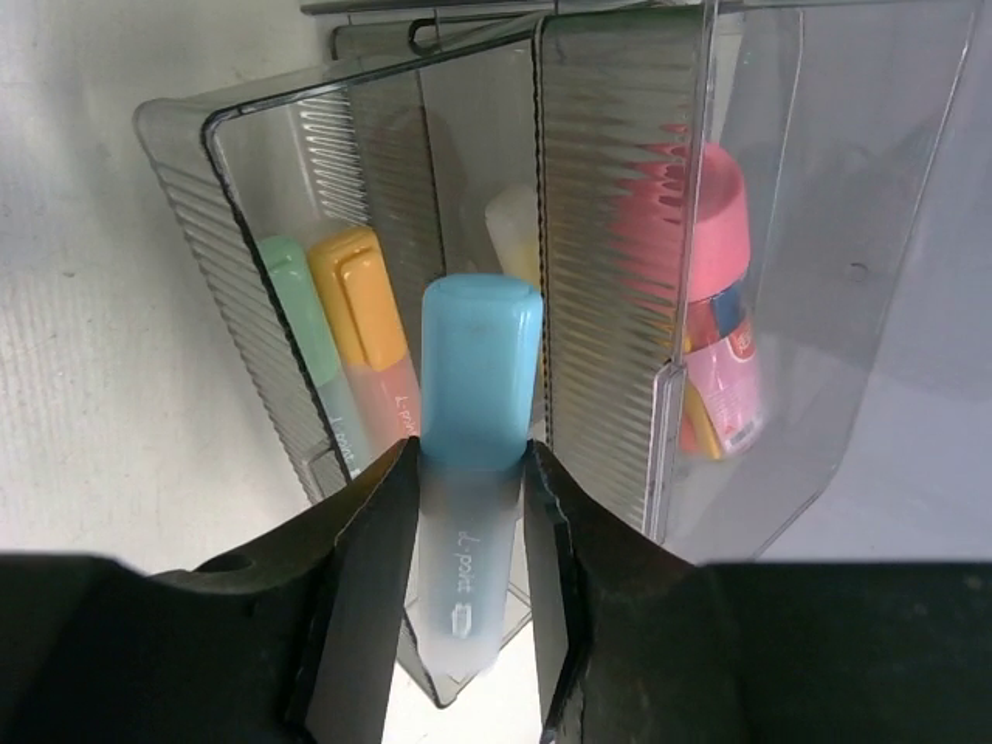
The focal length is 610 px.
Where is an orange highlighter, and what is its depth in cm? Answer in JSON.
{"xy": [346, 262], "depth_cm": 18.1}
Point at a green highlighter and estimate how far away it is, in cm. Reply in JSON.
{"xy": [284, 256], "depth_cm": 16.7}
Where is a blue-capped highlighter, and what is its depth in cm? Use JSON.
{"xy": [481, 316], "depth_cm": 11.8}
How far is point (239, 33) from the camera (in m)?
0.203
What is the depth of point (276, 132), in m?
0.223
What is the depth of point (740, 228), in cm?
17.8
